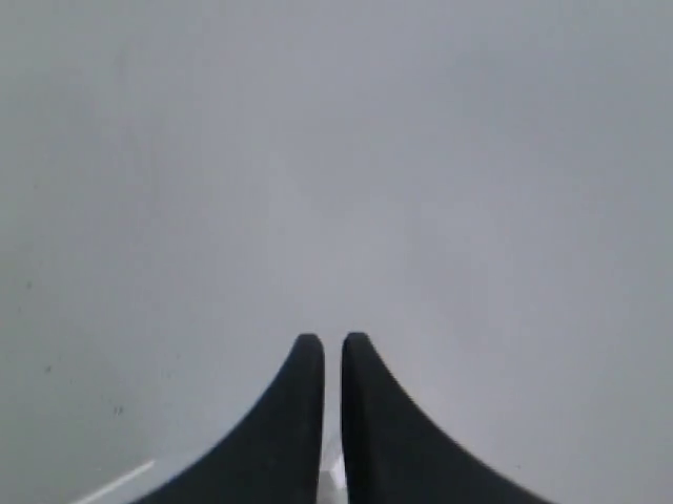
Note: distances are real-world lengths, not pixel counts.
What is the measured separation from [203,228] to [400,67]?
28.1cm

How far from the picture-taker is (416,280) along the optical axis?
1.927 ft

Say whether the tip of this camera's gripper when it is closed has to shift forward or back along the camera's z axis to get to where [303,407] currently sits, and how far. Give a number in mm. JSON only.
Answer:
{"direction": "back", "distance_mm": 37}

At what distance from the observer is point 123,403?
0.614 meters

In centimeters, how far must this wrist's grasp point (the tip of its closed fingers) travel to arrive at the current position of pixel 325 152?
47.0

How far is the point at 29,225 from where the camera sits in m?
0.591

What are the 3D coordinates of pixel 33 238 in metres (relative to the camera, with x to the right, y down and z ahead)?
(-0.341, 0.009, 0.592)

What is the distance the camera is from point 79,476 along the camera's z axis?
62.7 cm

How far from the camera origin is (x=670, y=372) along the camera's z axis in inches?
23.33

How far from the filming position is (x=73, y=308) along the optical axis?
0.601 m

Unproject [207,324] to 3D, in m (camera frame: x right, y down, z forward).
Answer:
(-0.147, 0.108, 0.600)

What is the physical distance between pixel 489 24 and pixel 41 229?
54.4 cm

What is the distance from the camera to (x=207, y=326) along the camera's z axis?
1.968ft

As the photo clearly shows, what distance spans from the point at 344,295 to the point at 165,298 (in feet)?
0.674

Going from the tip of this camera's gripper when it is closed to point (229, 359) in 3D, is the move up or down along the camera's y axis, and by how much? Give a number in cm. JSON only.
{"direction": "down", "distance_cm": 11.8}

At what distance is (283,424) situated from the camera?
0.255 feet

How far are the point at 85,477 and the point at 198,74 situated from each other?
49.5 centimetres

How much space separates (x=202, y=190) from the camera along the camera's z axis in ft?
1.906

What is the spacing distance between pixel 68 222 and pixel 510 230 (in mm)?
496

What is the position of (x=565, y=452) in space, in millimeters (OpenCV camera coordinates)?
(267, 256, 606)

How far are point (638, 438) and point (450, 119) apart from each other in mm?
425

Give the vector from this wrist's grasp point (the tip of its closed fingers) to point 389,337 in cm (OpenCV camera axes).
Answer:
(6.4, 9.1, 47.6)
